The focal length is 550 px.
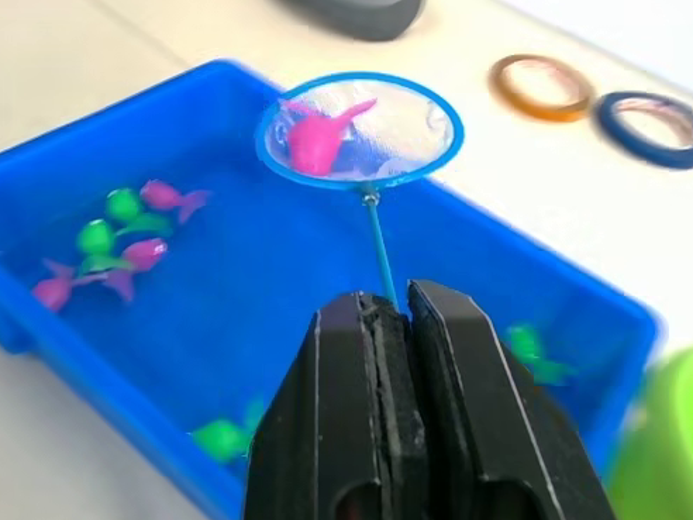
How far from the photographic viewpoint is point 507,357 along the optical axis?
0.223 ft

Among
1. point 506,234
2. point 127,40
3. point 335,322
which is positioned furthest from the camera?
point 127,40

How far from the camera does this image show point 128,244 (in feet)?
0.993

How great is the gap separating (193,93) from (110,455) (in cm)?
20.2

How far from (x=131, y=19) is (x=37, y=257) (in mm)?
319

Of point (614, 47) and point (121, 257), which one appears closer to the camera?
point (121, 257)

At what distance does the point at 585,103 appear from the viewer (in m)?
0.528

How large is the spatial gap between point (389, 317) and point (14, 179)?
0.817 feet

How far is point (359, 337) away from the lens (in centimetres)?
7.0

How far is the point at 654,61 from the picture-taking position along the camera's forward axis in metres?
0.590

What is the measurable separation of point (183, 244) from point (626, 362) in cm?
23.7

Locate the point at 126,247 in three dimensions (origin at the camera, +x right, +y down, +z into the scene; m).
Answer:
(-0.119, -0.007, 0.301)

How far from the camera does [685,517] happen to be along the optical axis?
0.625ft

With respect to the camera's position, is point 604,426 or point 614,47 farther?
point 614,47

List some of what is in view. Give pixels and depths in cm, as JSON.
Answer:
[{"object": "pink fish", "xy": [314, 137], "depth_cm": 20.4}]

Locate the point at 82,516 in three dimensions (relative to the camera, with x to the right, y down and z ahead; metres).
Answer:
(-0.111, 0.108, 0.231)

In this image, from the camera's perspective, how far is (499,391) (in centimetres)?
6.3

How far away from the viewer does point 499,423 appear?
60 mm
